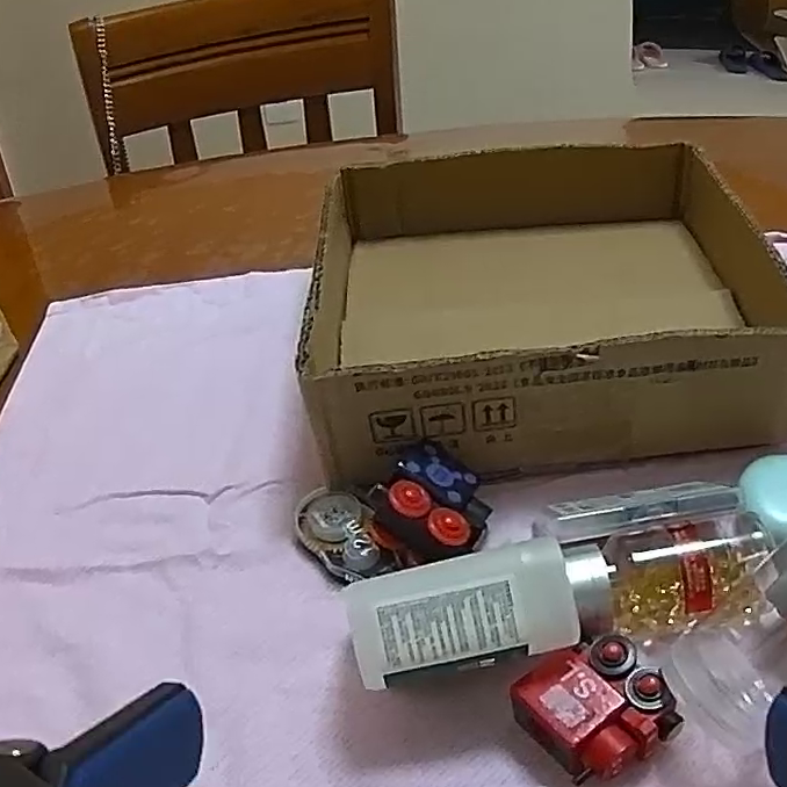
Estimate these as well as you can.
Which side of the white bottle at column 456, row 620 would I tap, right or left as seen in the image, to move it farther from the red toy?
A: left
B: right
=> B
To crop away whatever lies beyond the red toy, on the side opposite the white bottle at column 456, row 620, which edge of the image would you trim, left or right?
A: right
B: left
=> A
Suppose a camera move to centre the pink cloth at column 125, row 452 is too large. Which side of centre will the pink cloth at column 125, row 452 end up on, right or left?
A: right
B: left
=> A
